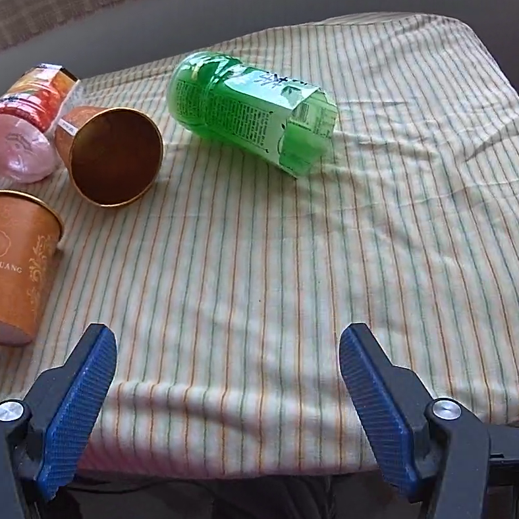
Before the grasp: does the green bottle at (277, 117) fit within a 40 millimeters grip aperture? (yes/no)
no

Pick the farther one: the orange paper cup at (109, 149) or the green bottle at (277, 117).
orange paper cup

